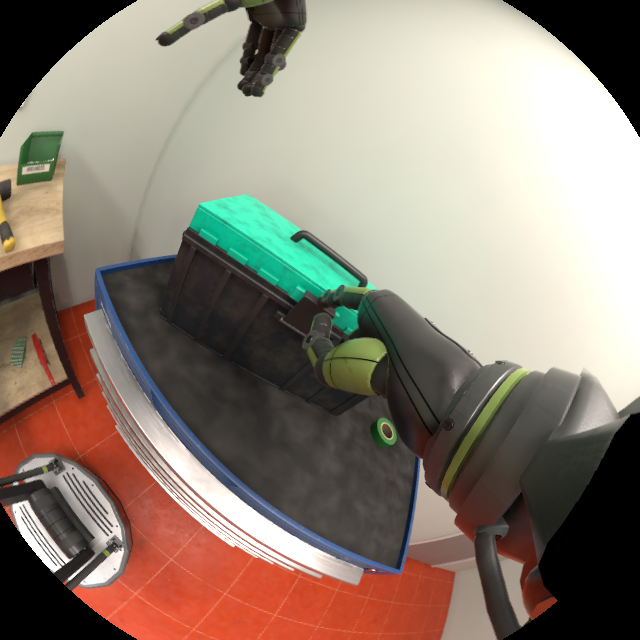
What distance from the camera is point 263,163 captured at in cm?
52.9

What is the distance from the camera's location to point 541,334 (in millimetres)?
375

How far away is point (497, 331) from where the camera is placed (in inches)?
16.96

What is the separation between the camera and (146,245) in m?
0.868

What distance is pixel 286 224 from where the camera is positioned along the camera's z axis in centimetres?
31.5

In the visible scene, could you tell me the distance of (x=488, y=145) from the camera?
30.1 centimetres

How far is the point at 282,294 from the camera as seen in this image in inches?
9.43

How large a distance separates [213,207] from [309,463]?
13.68 inches

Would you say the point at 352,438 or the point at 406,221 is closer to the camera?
the point at 352,438

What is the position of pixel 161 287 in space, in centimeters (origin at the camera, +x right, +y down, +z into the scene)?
(-26.2, -5.4, 29.9)

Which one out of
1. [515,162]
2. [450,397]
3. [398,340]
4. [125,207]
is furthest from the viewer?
[125,207]

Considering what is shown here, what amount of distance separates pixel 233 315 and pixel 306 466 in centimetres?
22.8

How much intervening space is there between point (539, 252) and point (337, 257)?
1.695ft

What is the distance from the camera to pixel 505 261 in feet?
1.247

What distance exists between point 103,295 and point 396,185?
60.1 centimetres

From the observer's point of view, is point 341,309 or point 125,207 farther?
point 125,207

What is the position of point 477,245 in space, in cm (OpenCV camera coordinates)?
(36.2, -17.1, 40.0)

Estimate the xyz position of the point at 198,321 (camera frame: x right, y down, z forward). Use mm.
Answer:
(-163, 2, 267)

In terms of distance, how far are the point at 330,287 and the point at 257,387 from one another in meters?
0.183

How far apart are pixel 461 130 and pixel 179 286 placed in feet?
2.188

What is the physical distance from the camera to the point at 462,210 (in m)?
0.390

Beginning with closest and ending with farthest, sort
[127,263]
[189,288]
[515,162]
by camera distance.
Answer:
[189,288] < [127,263] < [515,162]

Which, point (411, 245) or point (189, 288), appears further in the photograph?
point (411, 245)
